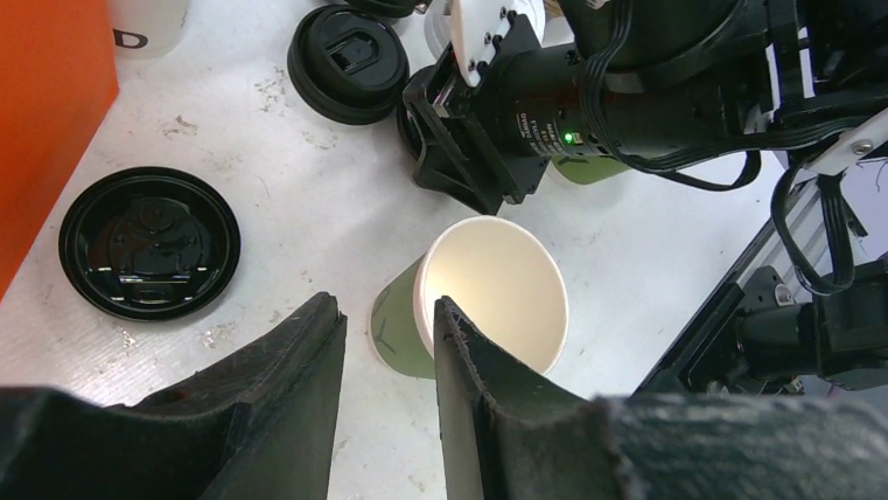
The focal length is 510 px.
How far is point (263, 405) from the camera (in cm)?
7.2
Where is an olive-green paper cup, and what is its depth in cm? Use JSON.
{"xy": [494, 293], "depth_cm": 31.1}
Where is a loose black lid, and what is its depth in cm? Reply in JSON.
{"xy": [149, 241], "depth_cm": 28.5}
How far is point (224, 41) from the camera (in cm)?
35.0
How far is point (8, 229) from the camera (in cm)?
23.4
